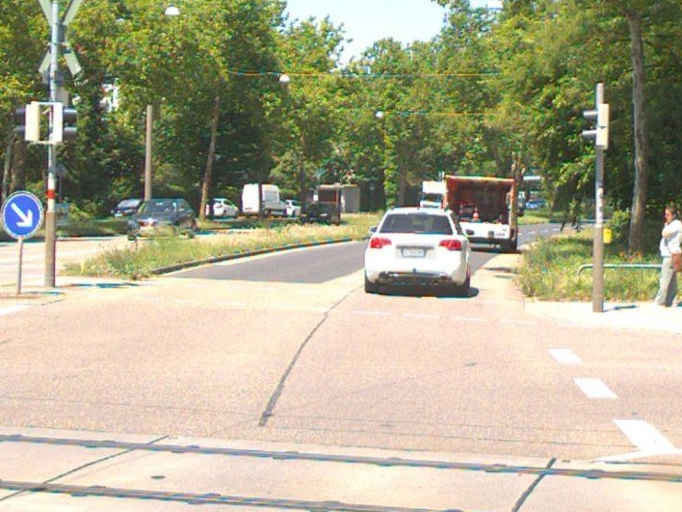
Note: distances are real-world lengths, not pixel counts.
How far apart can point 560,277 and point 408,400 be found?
584 inches

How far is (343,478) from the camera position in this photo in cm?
873

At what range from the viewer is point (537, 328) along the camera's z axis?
2009cm

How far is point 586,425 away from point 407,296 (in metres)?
14.6

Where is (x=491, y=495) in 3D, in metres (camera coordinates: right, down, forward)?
(0.81, 1.21, 8.33)

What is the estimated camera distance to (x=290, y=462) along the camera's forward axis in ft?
30.4

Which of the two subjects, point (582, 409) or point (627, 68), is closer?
point (582, 409)

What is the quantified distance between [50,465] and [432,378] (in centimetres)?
537

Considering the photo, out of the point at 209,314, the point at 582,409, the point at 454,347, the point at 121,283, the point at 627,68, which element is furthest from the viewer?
the point at 627,68

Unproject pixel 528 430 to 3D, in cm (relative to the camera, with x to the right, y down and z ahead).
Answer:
(126, 112, 1054)

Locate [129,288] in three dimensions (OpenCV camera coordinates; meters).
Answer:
(-3.35, 0.49, 24.90)

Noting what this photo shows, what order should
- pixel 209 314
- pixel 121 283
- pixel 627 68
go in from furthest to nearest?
pixel 627 68 > pixel 121 283 > pixel 209 314

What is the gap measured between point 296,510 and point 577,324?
13.5 metres

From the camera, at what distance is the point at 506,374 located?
1418 centimetres

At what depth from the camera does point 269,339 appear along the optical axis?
1708 centimetres

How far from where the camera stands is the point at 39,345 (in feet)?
51.5

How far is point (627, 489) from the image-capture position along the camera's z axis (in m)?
8.52

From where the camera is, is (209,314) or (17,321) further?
(209,314)

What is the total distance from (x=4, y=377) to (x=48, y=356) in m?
1.73

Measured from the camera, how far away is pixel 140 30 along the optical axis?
217 ft

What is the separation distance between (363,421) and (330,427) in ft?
1.72

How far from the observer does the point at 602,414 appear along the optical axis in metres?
11.5

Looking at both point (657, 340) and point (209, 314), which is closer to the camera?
point (657, 340)
